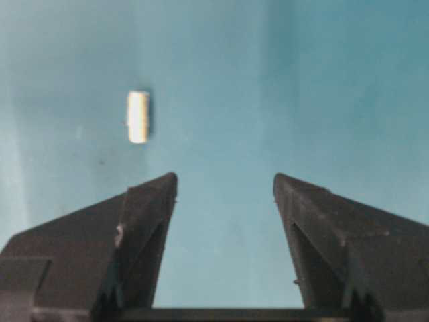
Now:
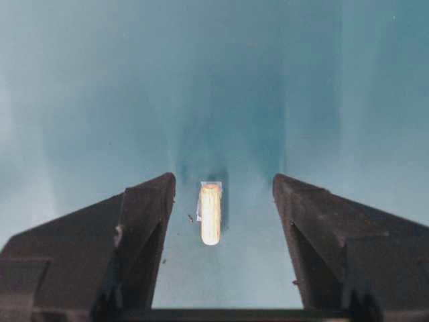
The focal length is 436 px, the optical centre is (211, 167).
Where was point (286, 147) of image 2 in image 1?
[223, 75]
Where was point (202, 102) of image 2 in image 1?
[156, 35]
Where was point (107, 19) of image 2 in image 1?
out of view
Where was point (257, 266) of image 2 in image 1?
[201, 179]
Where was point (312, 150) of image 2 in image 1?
[244, 78]
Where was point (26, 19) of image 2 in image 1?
out of view
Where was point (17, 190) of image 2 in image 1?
[9, 102]
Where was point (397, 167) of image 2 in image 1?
[315, 95]
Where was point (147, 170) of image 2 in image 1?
[112, 89]
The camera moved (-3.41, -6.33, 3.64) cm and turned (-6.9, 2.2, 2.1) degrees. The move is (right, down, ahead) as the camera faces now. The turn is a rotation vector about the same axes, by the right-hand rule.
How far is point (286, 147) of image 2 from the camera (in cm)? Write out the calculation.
Same point in image 1: (223, 75)
Lens distortion: small
Without the rotation = (223, 75) rotated by (6.9, -2.2, -2.1) degrees = (202, 18)
Disparity in y = 18 − 147 = -129 px
Pixels from centre = 18 − 167 = -149 px
Depth = (focal length × move down − pixels from centre × move ahead) ÷ disparity = (436 × (-6.33) − (-149) × 3.64) ÷ (-129) = (-2759.88 − (-542.36)) ÷ (-129) = -2217.52 ÷ (-129) = 17.2 cm
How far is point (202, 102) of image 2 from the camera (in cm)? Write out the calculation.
Same point in image 1: (156, 35)
Lens distortion: small
Without the rotation = (156, 35) rotated by (6.9, -2.2, -2.1) degrees = (130, -23)
Disparity in y = -23 − 102 = -125 px
Pixels from centre = -23 − 167 = -190 px
Depth = (focal length × move down − pixels from centre × move ahead) ÷ disparity = (436 × (-6.33) − (-190) × 3.64) ÷ (-125) = (-2759.88 − (-691.6)) ÷ (-125) = -2068.28 ÷ (-125) = 16.5 cm
